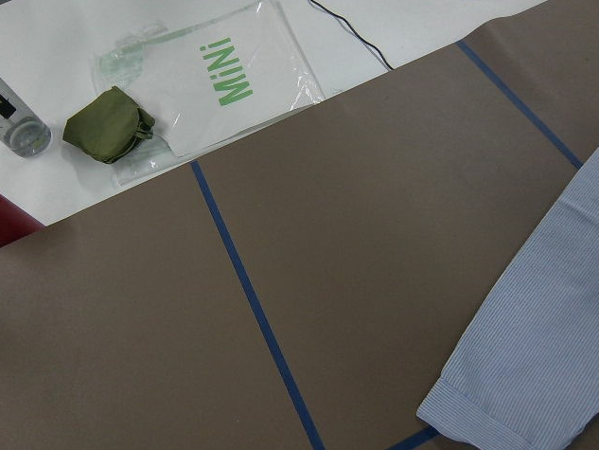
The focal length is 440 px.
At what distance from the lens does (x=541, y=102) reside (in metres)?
0.551

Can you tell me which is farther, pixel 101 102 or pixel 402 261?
pixel 101 102

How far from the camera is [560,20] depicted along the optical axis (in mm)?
608

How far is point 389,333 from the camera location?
0.448 m

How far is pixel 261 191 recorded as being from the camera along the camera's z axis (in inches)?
21.26

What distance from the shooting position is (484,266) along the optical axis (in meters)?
0.468

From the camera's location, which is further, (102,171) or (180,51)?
(180,51)

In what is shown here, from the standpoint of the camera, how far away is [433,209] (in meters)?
0.503

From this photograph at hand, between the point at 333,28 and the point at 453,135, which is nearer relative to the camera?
the point at 453,135

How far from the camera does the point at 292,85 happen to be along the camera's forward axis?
0.744m

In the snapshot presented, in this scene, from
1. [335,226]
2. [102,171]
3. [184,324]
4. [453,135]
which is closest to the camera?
[184,324]

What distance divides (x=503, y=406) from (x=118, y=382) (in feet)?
1.247

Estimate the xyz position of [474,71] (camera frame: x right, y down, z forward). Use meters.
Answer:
(0.233, -0.204, 0.585)

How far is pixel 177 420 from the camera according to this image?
43.4 centimetres

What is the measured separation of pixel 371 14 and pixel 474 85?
0.319 m

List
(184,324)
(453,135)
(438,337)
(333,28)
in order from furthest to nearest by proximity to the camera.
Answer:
(333,28) → (453,135) → (184,324) → (438,337)

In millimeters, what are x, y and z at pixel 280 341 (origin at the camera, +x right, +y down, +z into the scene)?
(-20, 121, 456)

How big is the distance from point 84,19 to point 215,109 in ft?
1.287

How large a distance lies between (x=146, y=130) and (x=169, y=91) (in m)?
0.095

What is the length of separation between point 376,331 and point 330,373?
0.207ft

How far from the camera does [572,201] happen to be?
486mm

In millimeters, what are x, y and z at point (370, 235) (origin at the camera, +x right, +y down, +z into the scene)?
(80, 12, 498)

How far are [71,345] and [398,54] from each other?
65.4cm
